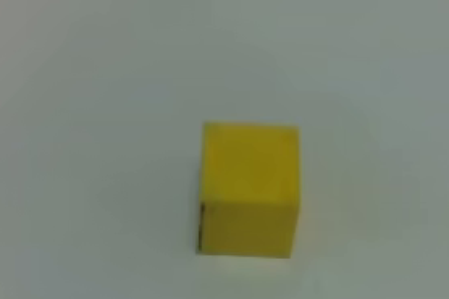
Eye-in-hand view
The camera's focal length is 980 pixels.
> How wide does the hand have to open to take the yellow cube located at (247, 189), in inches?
I'd put it at 1.5 in.
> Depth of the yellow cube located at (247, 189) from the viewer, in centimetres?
Close to 37.4 cm.
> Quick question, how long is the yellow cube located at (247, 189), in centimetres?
I'd say 5.5 cm.
